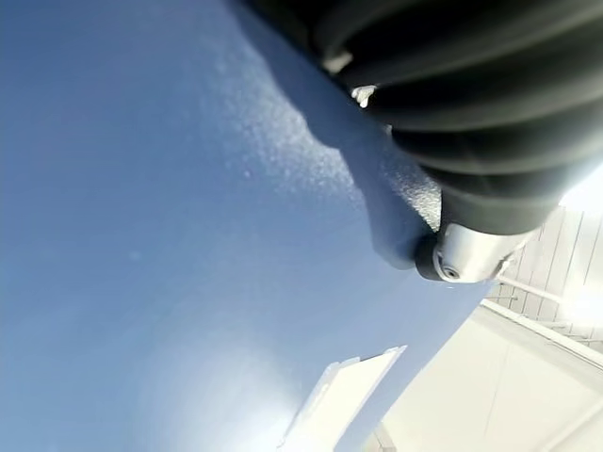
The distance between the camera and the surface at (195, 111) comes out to 2.2 inches.
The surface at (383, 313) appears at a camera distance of 5.2 inches.
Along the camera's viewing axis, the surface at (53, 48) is 1.7 inches out.
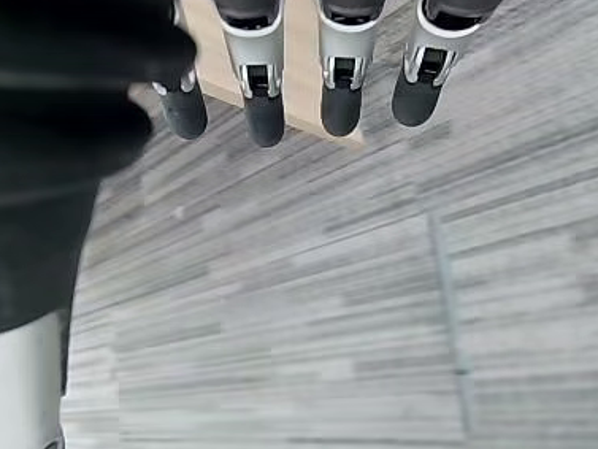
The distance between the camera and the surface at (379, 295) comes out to 29.9 inches.
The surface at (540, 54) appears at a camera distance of 25.5 inches.
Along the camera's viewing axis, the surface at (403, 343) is 28.9 inches out.
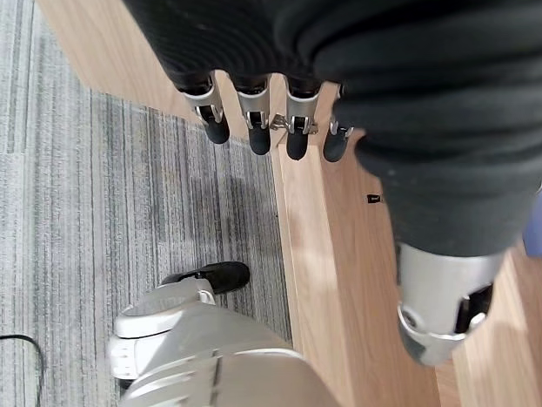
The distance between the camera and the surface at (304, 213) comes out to 25.1 inches.
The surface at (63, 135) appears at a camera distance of 23.2 inches.
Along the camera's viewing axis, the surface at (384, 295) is 25.4 inches out.
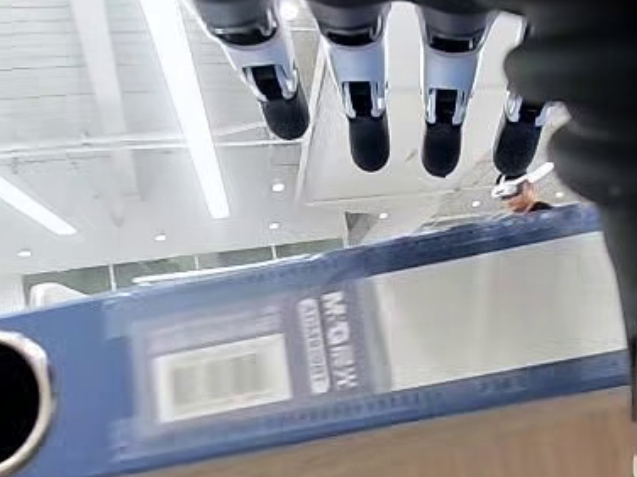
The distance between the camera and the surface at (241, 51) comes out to 5.5 inches.
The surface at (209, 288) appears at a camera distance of 5.3 inches.
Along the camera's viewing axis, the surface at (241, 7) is 4.1 inches out.
